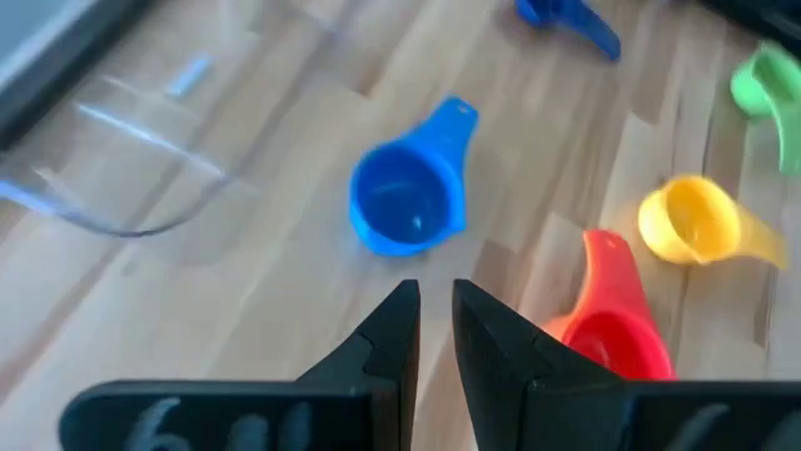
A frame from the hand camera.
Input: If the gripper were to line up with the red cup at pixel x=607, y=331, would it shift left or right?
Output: right
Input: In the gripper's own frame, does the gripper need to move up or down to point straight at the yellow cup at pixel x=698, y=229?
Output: down
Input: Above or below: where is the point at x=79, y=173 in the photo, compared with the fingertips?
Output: above
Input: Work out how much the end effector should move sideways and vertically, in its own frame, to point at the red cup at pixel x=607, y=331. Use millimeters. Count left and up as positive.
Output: [-132, -108]
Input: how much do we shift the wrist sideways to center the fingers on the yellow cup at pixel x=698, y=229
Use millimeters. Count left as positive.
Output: -245
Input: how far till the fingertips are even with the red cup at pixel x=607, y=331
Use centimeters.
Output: 14.4
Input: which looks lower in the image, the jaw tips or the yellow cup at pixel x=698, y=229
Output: the jaw tips
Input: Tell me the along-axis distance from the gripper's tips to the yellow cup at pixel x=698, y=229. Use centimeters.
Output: 23.1
